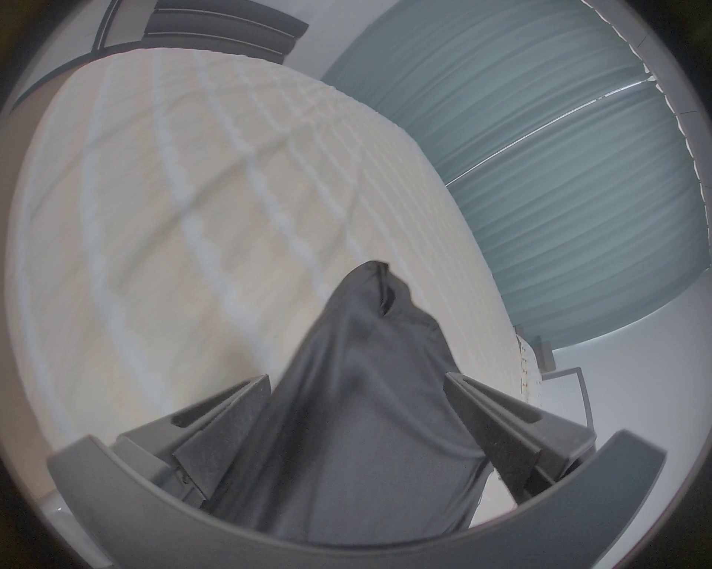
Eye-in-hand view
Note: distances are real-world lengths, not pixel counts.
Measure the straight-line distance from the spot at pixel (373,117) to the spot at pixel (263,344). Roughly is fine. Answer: Looks like 823 millimetres.
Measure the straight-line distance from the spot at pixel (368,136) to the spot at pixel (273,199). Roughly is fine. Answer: Looks like 417 millimetres.
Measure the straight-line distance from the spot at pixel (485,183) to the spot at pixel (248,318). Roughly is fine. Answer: Looks like 1583 millimetres.
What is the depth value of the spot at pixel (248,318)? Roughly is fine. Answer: Approximately 123 millimetres.
